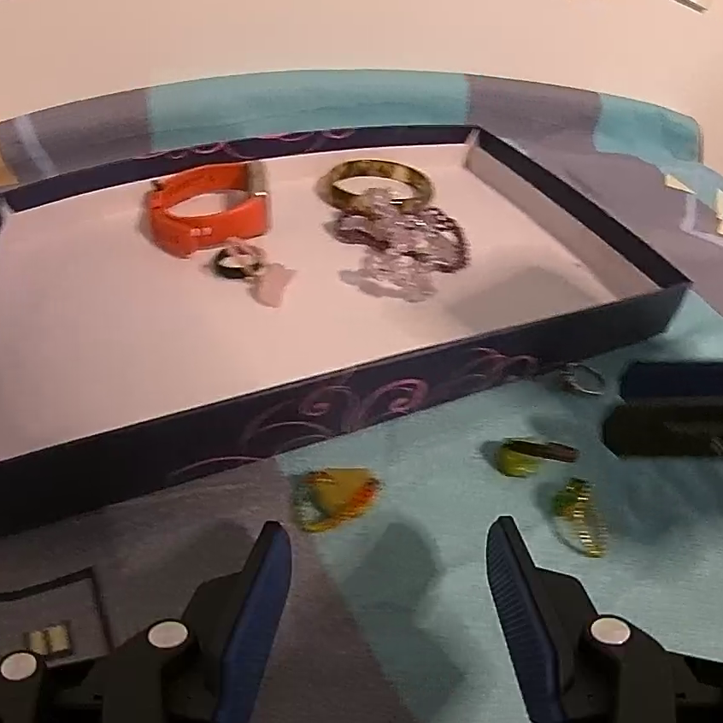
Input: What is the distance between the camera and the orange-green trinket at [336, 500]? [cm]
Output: 14.4 cm from the camera.
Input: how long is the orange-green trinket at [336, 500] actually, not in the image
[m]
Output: around 0.027 m
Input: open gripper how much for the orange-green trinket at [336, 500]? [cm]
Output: Around 1.6 cm, I'd say.
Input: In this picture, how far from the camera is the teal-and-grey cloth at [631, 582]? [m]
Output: The teal-and-grey cloth at [631, 582] sits about 0.143 m away.
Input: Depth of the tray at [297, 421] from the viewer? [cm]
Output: I'd estimate 15.0 cm.
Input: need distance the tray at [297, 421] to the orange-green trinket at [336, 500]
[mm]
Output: Roughly 25 mm in a straight line.
